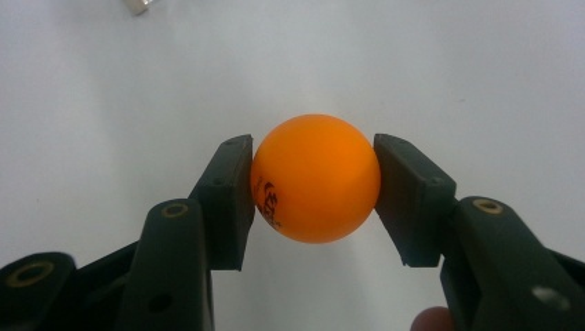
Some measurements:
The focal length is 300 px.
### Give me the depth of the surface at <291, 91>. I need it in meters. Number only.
0.179

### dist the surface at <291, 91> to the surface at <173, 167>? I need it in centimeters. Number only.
8.4

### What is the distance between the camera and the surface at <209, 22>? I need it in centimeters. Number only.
18.4

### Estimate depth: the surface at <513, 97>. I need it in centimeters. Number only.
17.2

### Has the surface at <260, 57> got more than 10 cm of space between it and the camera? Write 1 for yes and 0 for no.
1

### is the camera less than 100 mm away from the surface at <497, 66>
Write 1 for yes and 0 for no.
0

